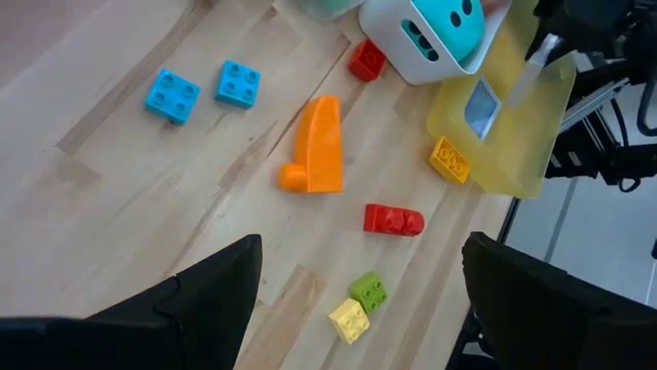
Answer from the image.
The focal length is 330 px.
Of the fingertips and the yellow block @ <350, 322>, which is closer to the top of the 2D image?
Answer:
The fingertips are closer to the top edge than the yellow block @ <350, 322>.
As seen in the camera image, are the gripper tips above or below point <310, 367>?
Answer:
The gripper tips appear above point <310, 367> in the camera image.
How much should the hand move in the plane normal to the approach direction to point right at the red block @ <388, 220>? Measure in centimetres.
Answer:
Go 5.0 cm right and 9.9 cm down.
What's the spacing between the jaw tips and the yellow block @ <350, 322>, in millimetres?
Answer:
Something like 264 mm.
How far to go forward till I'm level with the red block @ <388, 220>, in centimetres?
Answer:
22.7 cm ahead.
